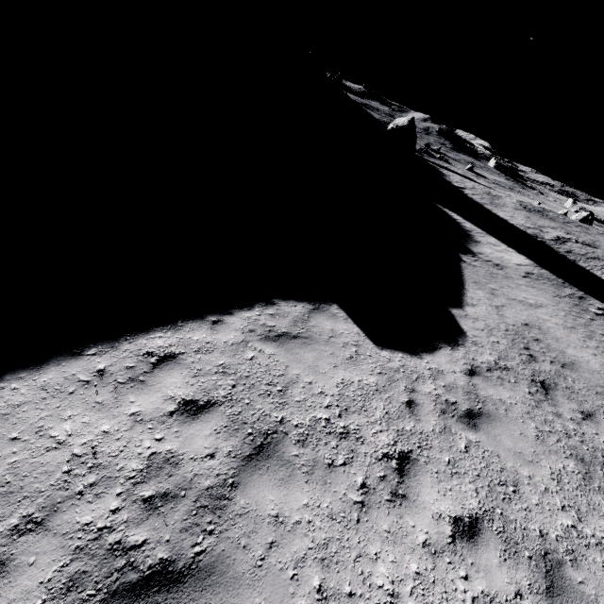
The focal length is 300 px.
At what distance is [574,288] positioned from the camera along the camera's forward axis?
15.9 metres

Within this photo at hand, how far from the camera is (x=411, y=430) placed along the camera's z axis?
5273mm

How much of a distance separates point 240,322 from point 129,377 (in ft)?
7.62

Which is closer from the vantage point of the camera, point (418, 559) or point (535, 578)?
point (418, 559)

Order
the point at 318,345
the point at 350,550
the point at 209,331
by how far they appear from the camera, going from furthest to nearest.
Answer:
the point at 318,345 > the point at 209,331 > the point at 350,550

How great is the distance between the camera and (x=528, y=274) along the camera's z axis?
15.9m

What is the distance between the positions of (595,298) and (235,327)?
18719 millimetres

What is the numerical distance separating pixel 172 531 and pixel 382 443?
3.17 metres

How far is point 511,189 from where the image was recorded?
190ft

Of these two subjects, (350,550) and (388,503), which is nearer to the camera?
(350,550)

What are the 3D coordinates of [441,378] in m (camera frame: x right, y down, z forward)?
(3.14, 1.74, 6.81)

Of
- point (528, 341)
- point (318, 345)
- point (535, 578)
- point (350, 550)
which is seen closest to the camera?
point (350, 550)

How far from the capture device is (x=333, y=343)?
6.69 m

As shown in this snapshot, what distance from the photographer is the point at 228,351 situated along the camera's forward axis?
5531 mm

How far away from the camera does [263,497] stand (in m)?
3.71

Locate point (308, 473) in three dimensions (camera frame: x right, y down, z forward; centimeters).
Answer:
(8, 233, 411)

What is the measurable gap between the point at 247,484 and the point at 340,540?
4.16 feet

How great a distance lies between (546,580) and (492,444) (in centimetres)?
199

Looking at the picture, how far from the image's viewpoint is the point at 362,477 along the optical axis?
4297 mm

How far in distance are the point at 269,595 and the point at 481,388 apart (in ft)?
20.0

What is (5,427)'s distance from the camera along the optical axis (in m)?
3.55

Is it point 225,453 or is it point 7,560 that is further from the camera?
point 225,453

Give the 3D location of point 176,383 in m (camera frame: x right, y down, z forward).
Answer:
(-1.94, 1.26, 4.65)
